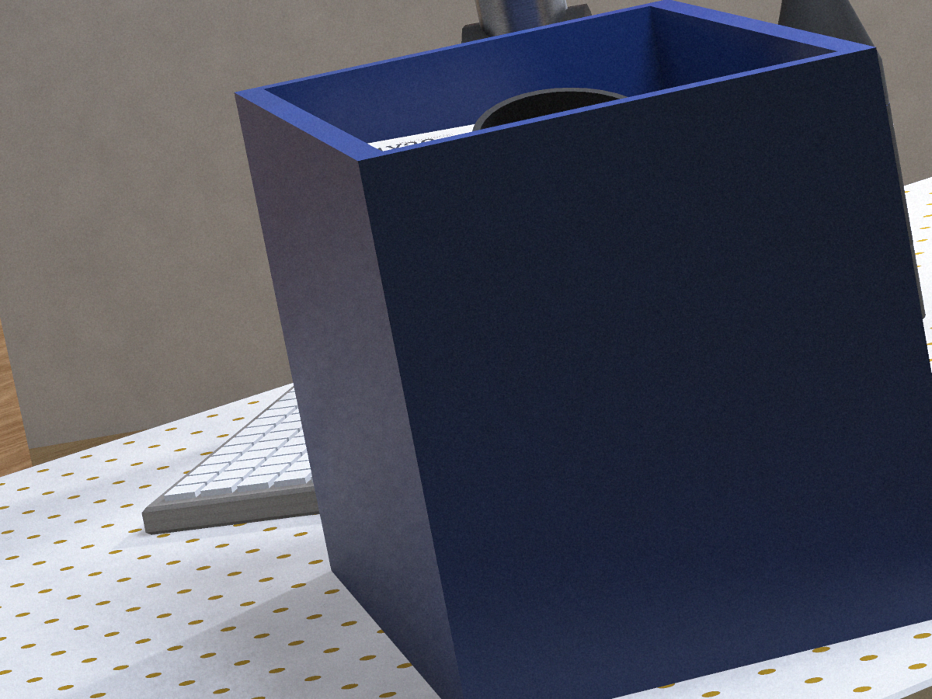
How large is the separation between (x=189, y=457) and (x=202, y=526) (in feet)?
0.58

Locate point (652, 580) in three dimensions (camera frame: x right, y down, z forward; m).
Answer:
(0.070, 0.087, 1.446)

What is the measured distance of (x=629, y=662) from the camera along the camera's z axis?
57.06 inches

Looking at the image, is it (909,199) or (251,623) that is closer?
(251,623)

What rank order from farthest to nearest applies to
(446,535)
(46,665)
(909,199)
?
(909,199) > (46,665) > (446,535)

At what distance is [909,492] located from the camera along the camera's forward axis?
146.3 centimetres

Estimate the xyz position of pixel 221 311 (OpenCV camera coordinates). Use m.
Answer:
(-0.334, -0.052, 5.271)

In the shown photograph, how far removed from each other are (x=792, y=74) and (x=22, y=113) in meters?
3.88

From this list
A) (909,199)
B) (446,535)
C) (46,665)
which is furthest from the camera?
(909,199)

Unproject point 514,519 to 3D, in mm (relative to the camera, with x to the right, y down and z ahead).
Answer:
(18, 63, 1432)

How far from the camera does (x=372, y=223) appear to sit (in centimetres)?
140.4

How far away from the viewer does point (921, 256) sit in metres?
2.19

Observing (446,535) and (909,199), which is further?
(909,199)

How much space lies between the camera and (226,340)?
5.28 m

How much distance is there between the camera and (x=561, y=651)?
1.44 metres

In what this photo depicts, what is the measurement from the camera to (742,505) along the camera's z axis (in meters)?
1.45

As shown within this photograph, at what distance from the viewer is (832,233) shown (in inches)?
56.74

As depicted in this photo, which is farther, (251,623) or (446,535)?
(251,623)

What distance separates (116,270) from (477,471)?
12.726 feet

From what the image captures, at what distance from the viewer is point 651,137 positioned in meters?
1.42

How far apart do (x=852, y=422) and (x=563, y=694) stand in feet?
0.49

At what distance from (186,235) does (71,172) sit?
17.7cm

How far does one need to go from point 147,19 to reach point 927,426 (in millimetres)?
3814
